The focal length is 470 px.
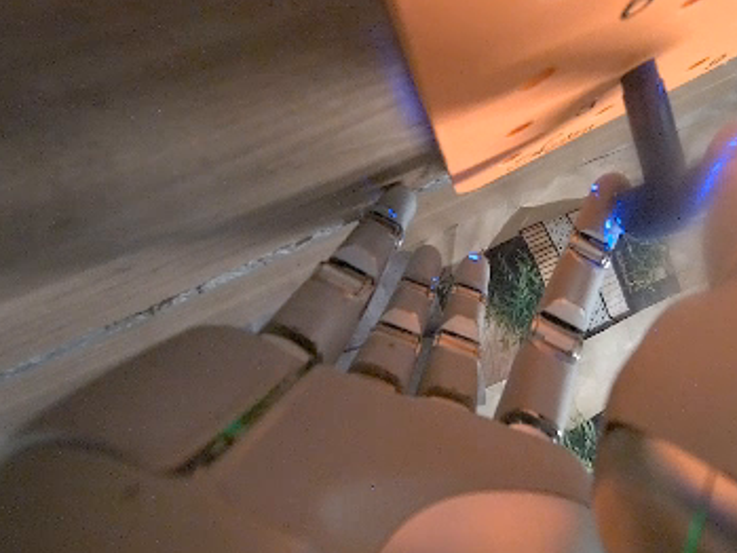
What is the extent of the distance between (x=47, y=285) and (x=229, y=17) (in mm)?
94

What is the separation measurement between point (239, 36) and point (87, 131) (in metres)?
0.025

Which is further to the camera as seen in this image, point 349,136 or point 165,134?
point 349,136

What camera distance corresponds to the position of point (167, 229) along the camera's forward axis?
12.8 cm

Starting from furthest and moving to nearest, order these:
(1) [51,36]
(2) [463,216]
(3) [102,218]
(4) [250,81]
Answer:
(2) [463,216], (3) [102,218], (4) [250,81], (1) [51,36]

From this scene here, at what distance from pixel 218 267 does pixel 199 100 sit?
0.382 feet

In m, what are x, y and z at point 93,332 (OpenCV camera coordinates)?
(-0.098, 0.020, 0.208)

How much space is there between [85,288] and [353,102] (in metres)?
0.091

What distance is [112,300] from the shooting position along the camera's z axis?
0.564ft

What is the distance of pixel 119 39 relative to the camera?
61mm

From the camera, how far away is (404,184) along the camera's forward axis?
193 mm

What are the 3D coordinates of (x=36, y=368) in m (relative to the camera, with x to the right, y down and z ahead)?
(-0.124, 0.034, 0.223)

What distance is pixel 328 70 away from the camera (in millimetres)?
83

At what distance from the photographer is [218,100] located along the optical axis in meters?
0.080

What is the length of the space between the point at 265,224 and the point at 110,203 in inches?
2.44

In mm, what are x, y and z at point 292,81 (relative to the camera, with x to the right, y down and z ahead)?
(-11, -29, 82)

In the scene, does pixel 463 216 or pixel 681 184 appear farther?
pixel 463 216

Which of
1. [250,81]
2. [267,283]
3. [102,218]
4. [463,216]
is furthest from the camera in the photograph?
[463,216]

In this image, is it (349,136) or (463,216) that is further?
(463,216)

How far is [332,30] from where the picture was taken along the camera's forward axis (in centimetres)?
7.2

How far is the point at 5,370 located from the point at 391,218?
0.484 feet

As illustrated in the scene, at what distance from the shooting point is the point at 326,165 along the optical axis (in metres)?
0.130

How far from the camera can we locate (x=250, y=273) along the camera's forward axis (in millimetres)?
223
